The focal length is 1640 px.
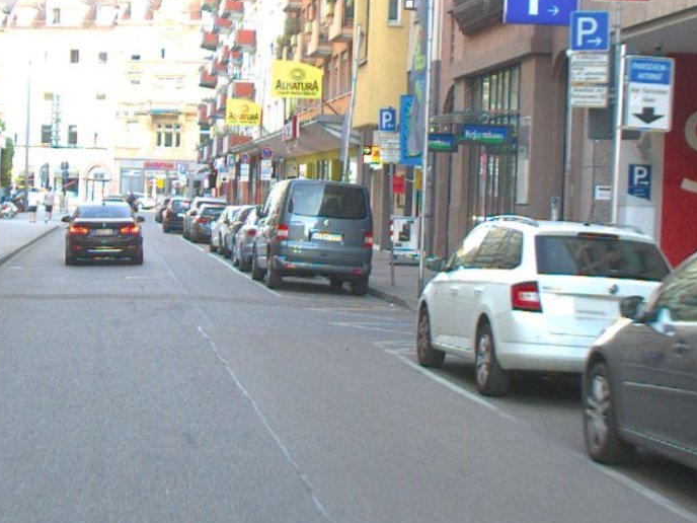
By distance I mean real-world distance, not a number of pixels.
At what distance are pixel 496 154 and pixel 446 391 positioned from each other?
20.2m

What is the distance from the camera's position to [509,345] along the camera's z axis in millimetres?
13826

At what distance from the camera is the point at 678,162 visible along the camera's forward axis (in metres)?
27.9

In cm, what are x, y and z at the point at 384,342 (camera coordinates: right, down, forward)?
(39, 86, 1859)

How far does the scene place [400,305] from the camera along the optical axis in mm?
26784

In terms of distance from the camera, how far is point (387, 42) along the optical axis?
44.0 m

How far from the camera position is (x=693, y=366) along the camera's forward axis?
9179mm

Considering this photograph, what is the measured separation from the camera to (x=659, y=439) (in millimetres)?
9760

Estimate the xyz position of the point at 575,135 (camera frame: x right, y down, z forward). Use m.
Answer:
(3.85, -2.06, 28.34)

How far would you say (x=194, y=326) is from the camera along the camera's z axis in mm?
18984

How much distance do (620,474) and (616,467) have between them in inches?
13.5

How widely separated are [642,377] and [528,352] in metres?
3.63

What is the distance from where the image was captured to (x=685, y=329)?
956cm

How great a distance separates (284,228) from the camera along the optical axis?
29960mm

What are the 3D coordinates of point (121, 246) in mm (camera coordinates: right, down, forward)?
(-5107, -309, 36566)
